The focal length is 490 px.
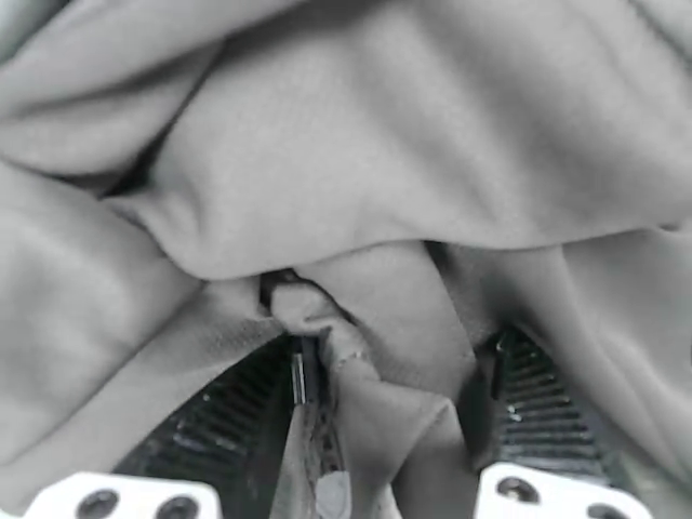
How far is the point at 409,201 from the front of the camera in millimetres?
124

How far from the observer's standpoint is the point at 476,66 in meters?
0.11

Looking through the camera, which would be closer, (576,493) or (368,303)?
(576,493)

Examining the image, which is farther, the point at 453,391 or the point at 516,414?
the point at 453,391

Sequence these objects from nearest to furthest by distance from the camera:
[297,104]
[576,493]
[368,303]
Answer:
[576,493] → [297,104] → [368,303]

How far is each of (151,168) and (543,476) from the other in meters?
0.12

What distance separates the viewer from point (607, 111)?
4.23 inches

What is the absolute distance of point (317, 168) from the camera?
121mm

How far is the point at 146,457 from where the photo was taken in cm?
10.6

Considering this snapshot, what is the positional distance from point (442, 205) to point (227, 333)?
0.08m

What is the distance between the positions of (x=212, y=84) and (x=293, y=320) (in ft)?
0.23

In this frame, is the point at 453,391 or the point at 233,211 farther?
the point at 453,391

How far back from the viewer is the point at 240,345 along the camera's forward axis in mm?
155

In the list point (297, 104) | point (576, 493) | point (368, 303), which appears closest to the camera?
point (576, 493)

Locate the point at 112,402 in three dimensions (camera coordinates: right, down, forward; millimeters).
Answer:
(-70, 47, 155)

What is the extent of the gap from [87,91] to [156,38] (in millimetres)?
21

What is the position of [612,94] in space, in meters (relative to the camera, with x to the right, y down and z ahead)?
(0.060, -0.034, 0.106)

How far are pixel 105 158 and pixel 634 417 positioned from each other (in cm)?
16.9

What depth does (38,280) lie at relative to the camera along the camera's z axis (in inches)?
4.99

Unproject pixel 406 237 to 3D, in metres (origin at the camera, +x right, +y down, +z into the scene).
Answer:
(0.019, -0.004, 0.130)

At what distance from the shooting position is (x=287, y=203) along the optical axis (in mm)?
124

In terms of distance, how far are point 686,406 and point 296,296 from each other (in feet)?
0.41

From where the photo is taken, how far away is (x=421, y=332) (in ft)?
0.49
